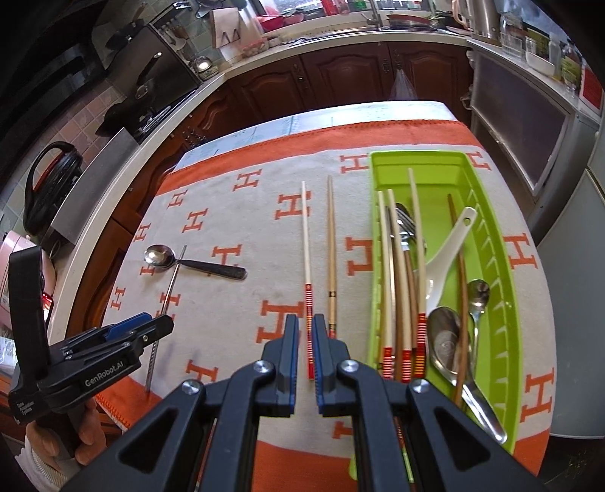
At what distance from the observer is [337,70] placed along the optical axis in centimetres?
70.4

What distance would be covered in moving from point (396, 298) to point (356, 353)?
5.7cm

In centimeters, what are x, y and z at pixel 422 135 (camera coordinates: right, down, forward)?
(18.7, -19.7, 28.9)

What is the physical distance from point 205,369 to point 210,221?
0.704 ft

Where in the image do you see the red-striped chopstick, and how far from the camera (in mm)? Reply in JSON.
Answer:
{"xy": [307, 265], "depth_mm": 235}

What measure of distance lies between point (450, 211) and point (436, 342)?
14.4 cm

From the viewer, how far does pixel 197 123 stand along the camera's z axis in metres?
0.669

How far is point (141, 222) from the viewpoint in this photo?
1.388 feet

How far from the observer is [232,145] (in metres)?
0.454

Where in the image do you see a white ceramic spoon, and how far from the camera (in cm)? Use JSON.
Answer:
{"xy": [449, 242], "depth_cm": 17.3}

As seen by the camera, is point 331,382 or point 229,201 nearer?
point 331,382

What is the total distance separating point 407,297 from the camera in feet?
0.547

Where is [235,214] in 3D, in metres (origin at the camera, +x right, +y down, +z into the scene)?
(-0.097, -0.066, 0.316)

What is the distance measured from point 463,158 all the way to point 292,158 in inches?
9.83

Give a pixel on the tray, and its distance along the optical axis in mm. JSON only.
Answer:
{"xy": [416, 156], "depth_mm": 216}

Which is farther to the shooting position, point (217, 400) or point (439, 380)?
point (439, 380)

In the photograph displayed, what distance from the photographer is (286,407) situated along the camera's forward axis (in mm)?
66

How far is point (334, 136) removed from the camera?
0.341 metres

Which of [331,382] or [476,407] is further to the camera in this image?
[476,407]

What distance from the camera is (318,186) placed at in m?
0.292

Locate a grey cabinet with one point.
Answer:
(574, 287)
